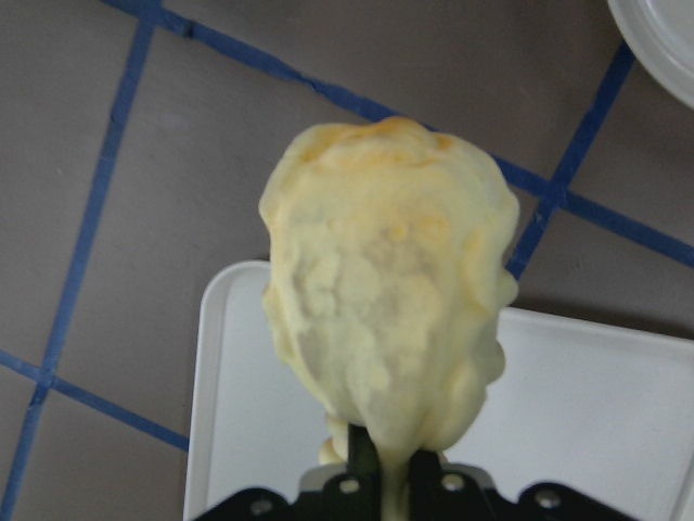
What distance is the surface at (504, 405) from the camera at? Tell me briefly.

The depth is 28.8 cm.

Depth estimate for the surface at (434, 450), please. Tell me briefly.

It's about 13.4 cm away.

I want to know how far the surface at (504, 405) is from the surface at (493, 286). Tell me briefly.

My estimate is 17.4 cm.

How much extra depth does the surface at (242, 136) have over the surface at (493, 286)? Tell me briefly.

Roughly 13.9 cm.

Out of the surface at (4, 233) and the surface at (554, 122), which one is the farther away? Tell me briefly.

It would be the surface at (4, 233).

